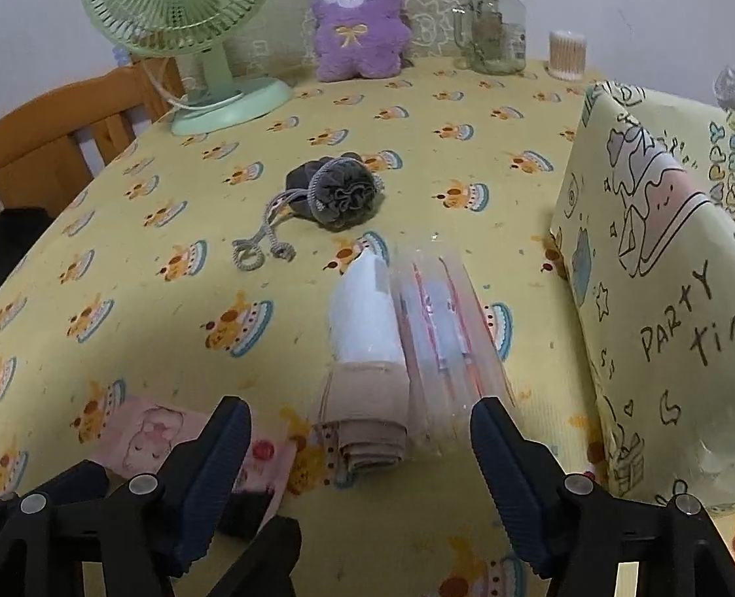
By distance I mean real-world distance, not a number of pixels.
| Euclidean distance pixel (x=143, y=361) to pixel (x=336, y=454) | 12 cm |
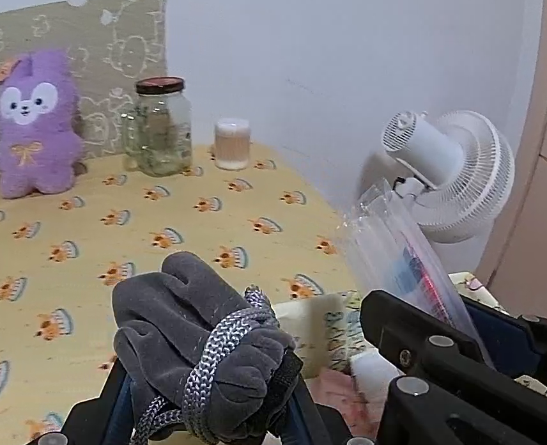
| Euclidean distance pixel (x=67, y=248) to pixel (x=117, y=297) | 34 cm |
